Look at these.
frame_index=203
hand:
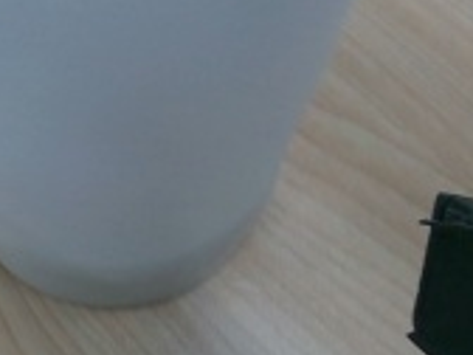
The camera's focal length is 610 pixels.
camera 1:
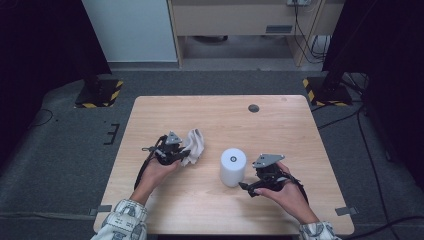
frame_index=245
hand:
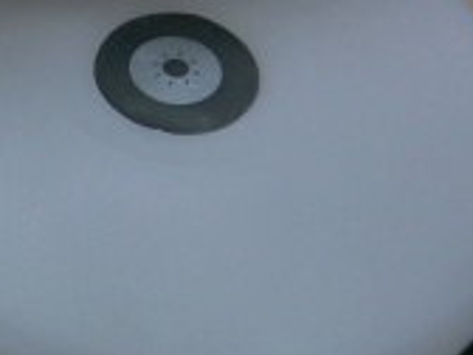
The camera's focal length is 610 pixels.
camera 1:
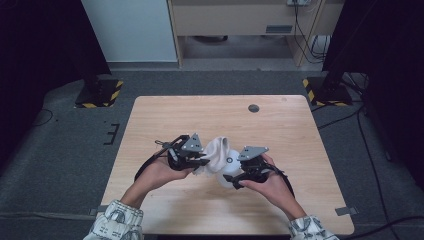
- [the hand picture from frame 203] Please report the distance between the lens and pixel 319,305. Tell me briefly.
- Around 16.1 centimetres.
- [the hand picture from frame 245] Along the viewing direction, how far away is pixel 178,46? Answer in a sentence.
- Pixel 178,46 sits about 6.3 centimetres away.
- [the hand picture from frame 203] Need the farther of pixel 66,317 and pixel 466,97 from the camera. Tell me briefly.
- Probably pixel 466,97.
